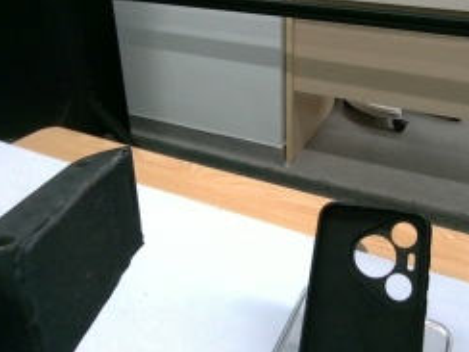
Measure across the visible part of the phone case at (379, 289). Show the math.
True size ~ 7.8 cm
Opposite edges: (308, 283), (425, 294)
Apparent size = sqrt((425 - 308)**2 + (294 - 283)**2) = 118 px
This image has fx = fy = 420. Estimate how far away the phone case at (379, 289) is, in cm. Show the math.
Distance = focal length * true size / apparent size = 420 * 7.8 / 118 = 27.8 cm
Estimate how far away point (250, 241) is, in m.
0.44
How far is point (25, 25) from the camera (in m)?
1.43
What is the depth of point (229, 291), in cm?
37.9
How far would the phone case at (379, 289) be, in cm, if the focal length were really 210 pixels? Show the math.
Distance = focal length * true size / apparent size = 210 * 7.8 / 118 = 13.9 cm
